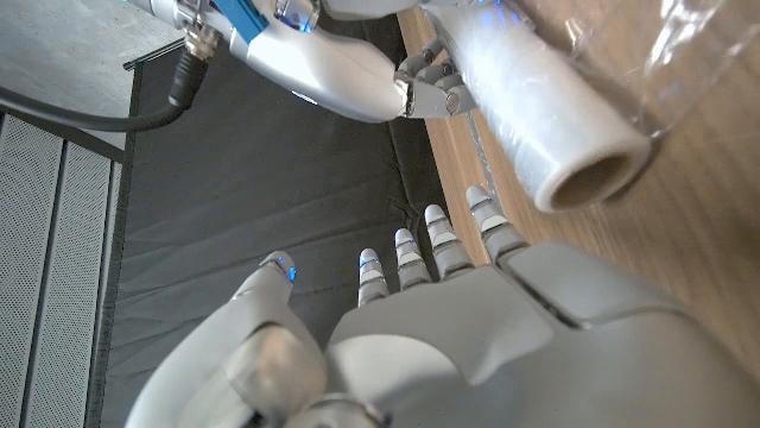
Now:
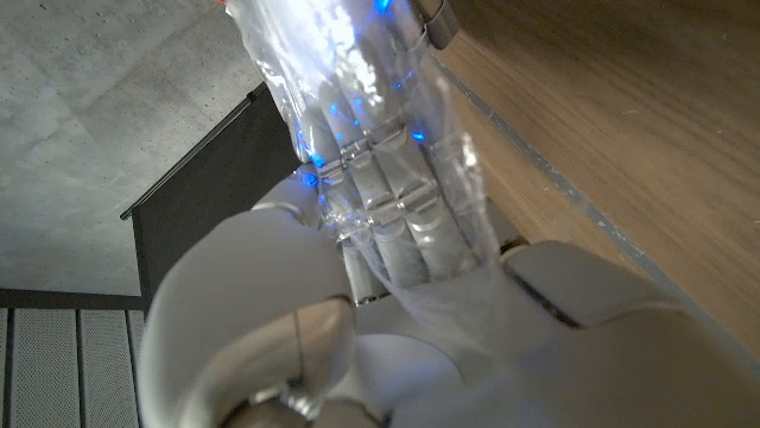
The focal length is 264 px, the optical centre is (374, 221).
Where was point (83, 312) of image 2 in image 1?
[71, 144]
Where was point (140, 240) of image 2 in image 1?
[136, 97]
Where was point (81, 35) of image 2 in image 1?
out of view
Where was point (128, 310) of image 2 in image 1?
[114, 161]
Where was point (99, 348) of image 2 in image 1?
[78, 184]
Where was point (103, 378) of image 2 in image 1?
[77, 212]
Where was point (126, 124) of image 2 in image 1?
out of view
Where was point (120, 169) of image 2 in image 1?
[133, 16]
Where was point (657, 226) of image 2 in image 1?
[529, 238]
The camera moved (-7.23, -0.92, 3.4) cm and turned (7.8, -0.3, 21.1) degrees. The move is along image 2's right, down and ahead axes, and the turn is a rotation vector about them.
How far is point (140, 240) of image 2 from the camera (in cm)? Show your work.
Same point in image 1: (136, 97)
Lens distortion: small, but non-square pixels can throw off triangulation
Depth ≈ 81.2 cm
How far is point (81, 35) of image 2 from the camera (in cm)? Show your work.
Same point in image 1: out of view, so can't triangulate
Depth ≈ 60.2 cm
